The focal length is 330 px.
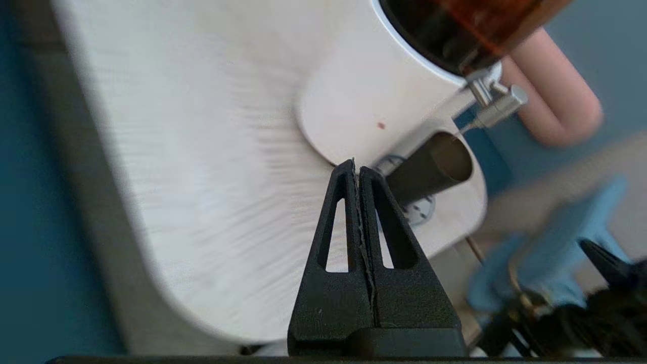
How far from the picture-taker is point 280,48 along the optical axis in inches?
24.44

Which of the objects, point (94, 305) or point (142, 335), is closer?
point (94, 305)

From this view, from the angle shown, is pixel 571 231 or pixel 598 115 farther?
pixel 598 115

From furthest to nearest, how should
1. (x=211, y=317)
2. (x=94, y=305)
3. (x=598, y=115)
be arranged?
(x=598, y=115) → (x=94, y=305) → (x=211, y=317)

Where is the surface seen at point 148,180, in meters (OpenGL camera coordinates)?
(-0.219, 0.010, -0.414)

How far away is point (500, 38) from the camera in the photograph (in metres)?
0.35

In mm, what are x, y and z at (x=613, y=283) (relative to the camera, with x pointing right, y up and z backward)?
(447, -147, -501)

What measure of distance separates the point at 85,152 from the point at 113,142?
2.808 feet

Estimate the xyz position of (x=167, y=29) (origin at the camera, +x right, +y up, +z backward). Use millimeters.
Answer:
(-252, 258, -531)

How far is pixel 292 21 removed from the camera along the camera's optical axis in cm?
67.2

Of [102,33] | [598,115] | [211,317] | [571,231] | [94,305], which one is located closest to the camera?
[211,317]

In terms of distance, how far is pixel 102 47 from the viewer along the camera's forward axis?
1.536 ft

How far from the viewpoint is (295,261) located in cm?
45.1

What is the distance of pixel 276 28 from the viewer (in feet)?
2.11

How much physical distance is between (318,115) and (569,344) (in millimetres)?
577

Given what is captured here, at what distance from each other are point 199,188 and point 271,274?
5.87 inches

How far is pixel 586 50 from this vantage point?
3.365 ft

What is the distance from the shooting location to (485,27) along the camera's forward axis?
0.34 m

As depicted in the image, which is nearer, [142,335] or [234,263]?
[234,263]

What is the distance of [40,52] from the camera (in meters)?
1.16

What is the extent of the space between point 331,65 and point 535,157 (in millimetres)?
1128

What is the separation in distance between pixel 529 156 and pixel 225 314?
128.7 centimetres

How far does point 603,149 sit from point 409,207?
38.16 inches
